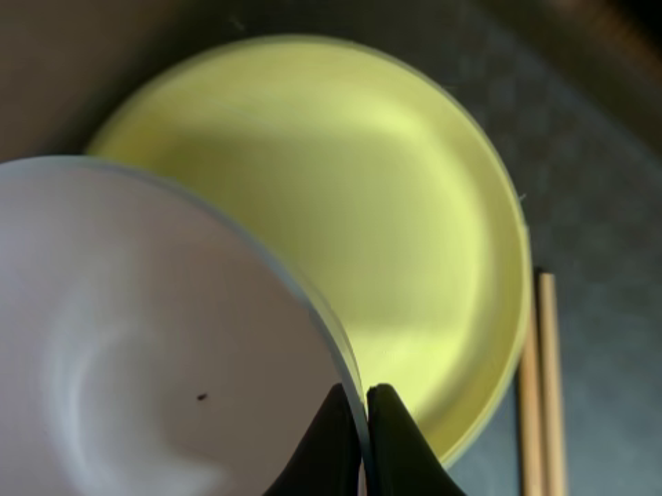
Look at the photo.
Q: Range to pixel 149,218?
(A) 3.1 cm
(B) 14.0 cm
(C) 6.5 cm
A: B
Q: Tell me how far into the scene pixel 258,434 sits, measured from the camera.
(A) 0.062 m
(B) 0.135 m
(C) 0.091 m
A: B
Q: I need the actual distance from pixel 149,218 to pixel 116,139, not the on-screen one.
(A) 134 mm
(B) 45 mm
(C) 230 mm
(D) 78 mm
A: D
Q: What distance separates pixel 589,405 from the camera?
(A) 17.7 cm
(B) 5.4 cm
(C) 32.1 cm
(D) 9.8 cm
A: A
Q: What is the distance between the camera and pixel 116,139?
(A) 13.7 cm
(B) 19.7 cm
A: B
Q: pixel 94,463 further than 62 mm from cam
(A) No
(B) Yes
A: B
